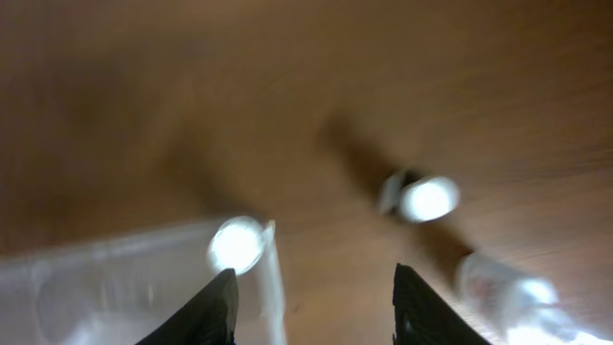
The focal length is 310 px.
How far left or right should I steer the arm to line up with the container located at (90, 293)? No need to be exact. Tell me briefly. About 250 mm to the left, I think.
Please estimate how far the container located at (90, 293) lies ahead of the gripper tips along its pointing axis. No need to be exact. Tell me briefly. Around 194 mm to go.
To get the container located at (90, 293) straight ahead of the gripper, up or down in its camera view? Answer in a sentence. Move down in the image.
